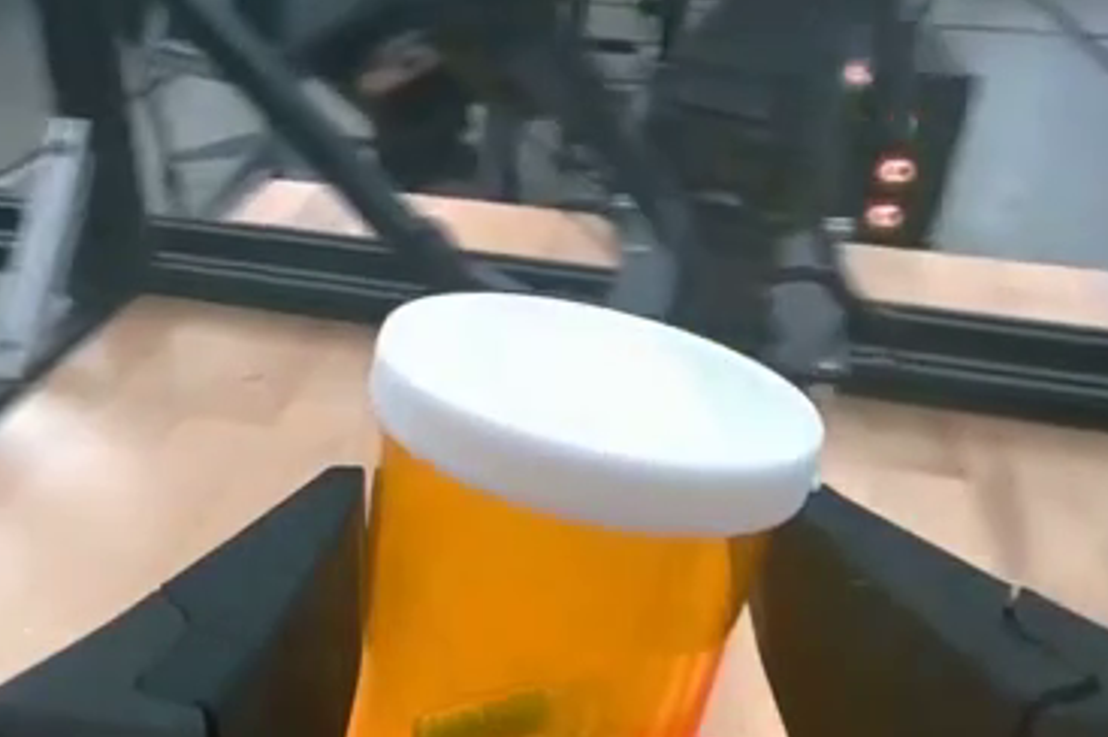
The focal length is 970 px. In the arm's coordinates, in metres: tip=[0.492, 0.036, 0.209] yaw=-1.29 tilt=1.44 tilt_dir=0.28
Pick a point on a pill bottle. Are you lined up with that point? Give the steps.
Pill bottle: at (578, 623)
Going straight down, the gripper lands at: (554, 535)
Offset right in the picture: about 0.000 m
Offset up in the picture: about -0.021 m
Picture right, in the arm's axes = (cos(yaw), sin(yaw)) = (cos(-1.29), sin(-1.29)) = (0.277, -0.961)
Picture up, in the arm's axes = (-sin(yaw), cos(yaw)) = (0.961, 0.277)
Move = offset right * picture right + offset up * picture up = 0.000 * (0.277, -0.961) + (-0.021) * (0.961, 0.277) = (-0.020, -0.006) m
New position = tip + move = (0.492, 0.036) + (-0.020, -0.006) = (0.472, 0.030) m
Length of the move = sqrt((-0.020)^2 + (-0.006)^2) = 0.021 m
Lined up (within 0.02 m)? 0.021 >= 0.02, so no
